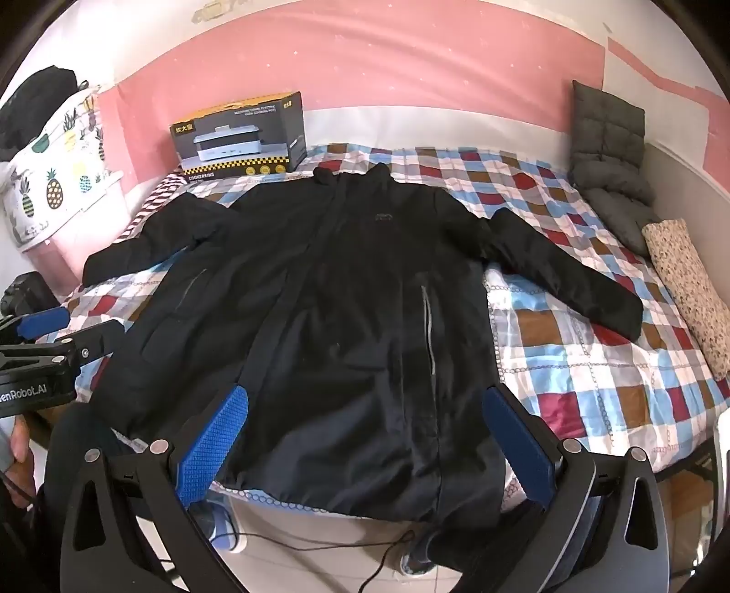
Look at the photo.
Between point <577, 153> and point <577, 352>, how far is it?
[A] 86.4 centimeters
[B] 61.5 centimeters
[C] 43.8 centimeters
A
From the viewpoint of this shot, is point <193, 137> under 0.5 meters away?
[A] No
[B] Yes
A
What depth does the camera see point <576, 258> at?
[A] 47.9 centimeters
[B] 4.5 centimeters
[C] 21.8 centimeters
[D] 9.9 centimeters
A
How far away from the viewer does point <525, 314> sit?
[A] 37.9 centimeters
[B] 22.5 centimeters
A
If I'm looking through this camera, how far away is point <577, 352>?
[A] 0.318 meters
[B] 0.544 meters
A
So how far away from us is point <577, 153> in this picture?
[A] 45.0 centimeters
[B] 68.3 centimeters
B
